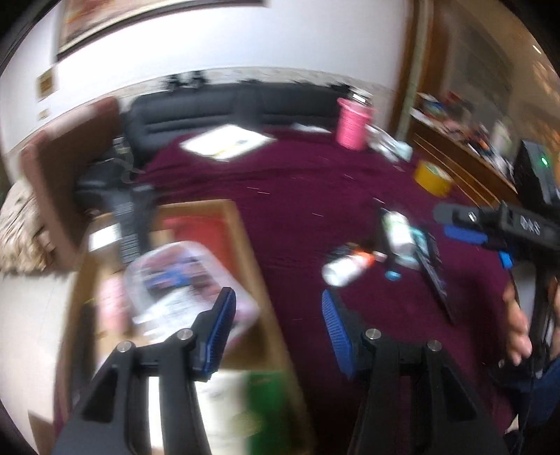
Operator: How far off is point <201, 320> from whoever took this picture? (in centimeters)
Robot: Maybe 8.2 centimeters.
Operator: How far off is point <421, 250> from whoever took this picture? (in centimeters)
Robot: Maybe 26.5 centimeters.
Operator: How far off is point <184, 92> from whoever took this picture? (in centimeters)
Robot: Maybe 111.0 centimeters.
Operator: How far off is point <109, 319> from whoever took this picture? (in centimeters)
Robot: Maybe 14.3 centimeters.
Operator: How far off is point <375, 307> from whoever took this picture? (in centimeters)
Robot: Maybe 22.4 centimeters.
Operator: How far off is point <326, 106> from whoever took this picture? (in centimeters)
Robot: Maybe 134.0 centimeters.
